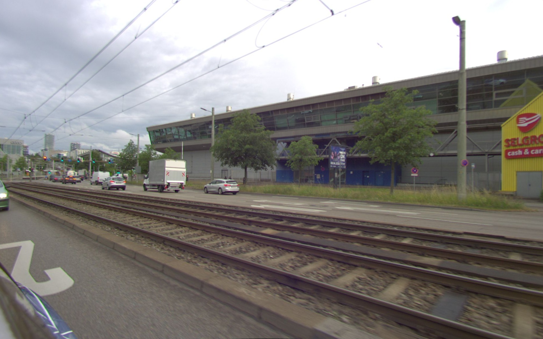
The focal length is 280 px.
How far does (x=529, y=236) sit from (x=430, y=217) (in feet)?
14.0

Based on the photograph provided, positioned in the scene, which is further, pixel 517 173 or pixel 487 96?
pixel 487 96

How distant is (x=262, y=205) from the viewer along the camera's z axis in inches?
618

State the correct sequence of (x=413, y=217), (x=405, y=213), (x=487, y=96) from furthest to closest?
(x=487, y=96), (x=405, y=213), (x=413, y=217)

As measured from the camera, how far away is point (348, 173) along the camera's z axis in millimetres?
47177

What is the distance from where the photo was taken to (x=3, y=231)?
759 centimetres

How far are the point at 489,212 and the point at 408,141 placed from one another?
6.95m

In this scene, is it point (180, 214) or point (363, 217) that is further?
point (180, 214)

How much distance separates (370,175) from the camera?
1768 inches

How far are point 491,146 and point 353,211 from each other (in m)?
36.5

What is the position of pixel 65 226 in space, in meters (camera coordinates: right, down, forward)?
(-5.61, 1.58, 7.85)

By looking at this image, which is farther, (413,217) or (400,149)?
(400,149)

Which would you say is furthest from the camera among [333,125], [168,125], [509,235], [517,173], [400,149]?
[168,125]

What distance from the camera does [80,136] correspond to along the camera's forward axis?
29770mm

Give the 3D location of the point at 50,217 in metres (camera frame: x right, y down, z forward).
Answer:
(-7.16, 1.57, 9.32)

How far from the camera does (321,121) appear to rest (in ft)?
163

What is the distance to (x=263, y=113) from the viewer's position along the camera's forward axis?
188 ft

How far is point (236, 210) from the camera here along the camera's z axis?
12.3 m

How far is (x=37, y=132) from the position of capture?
2730 centimetres

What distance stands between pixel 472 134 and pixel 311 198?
3040 centimetres

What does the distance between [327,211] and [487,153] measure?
3091 centimetres

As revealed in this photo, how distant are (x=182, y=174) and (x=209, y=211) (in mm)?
16490

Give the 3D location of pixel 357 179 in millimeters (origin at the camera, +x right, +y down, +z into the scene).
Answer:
(14798, 1737, 46252)
